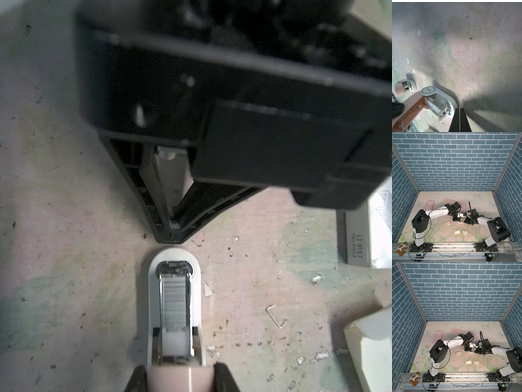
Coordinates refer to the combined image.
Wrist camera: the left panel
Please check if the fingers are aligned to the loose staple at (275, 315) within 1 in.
no
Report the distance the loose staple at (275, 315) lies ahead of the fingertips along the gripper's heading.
2.0 in
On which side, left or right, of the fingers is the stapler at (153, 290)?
left
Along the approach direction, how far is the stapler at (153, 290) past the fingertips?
1.9 in
